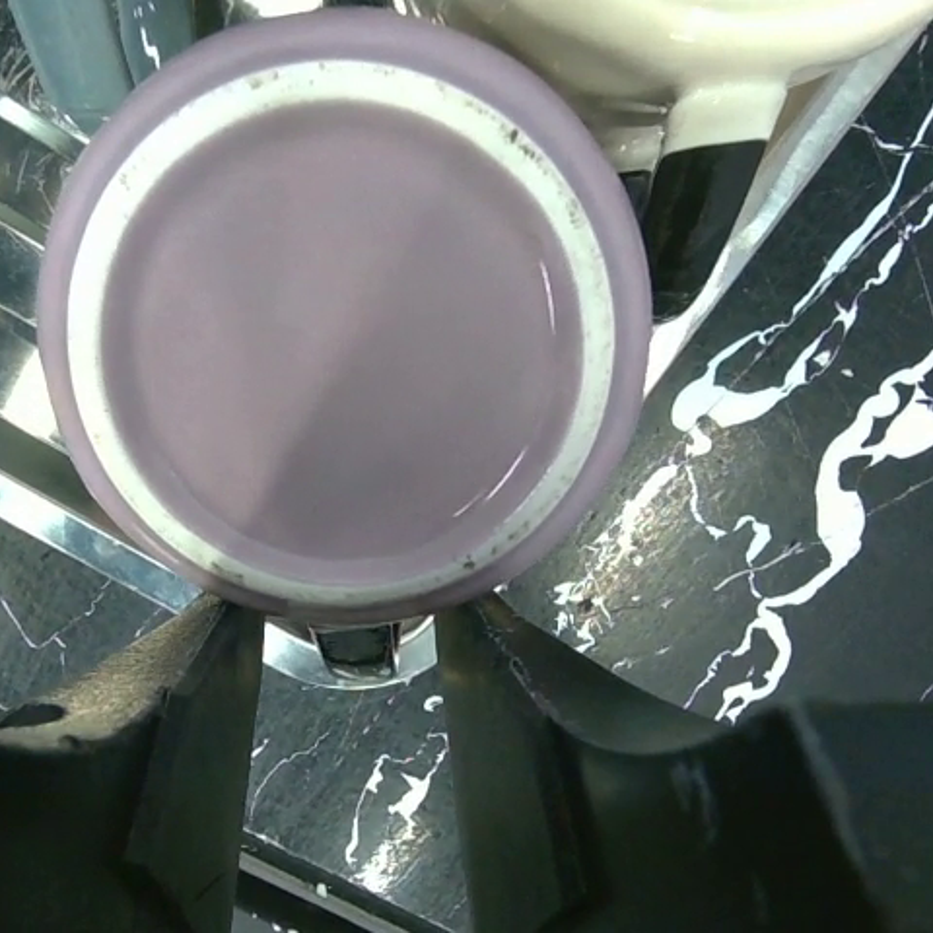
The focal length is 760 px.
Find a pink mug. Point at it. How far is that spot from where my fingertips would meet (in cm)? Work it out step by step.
Where the fingertips would meet: at (348, 574), depth: about 14.9 cm
Pink mug: at (341, 321), depth: about 9.7 cm
Ahead = object depth - fingertip depth = 9.7 - 14.9 = -5.2 cm
Right of the fingertips: about 0.0 cm
Down from the fingertips: about -3.9 cm
Total distance = sqrt(ahead^2 + right^2 + down^2) = sqrt((-5.2)^2 + 0.0^2 + (-3.9)^2) = 6.5 cm
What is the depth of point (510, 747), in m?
0.07
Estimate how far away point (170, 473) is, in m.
0.10
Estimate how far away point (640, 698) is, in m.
0.08
